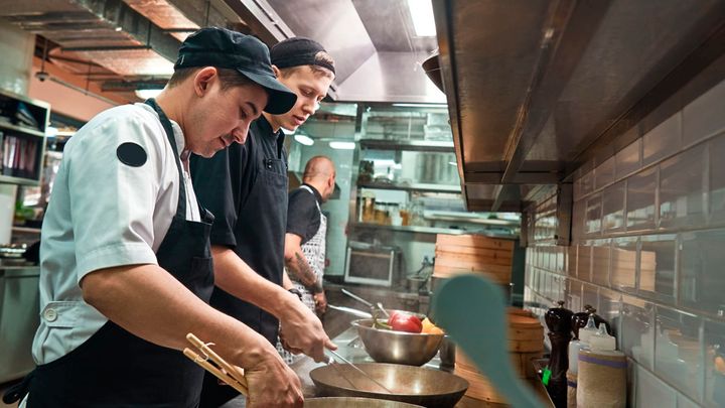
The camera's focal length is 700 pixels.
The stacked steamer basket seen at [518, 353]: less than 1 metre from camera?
No.
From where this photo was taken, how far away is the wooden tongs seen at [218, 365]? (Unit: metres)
1.278 metres or so.
